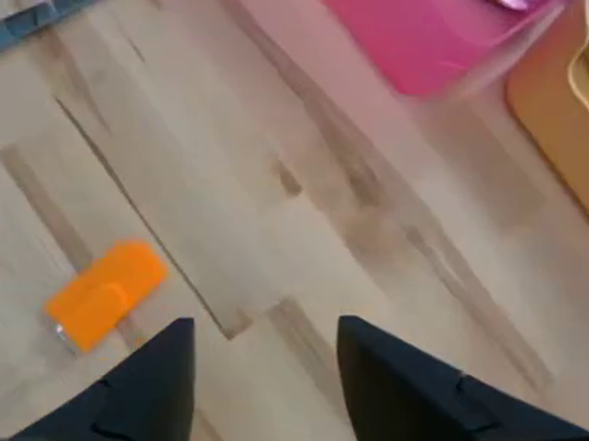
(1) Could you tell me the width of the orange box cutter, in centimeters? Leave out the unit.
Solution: 3.1
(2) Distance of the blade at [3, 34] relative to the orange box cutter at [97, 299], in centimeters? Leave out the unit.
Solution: 16.3
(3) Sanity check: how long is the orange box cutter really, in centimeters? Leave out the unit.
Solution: 6.1
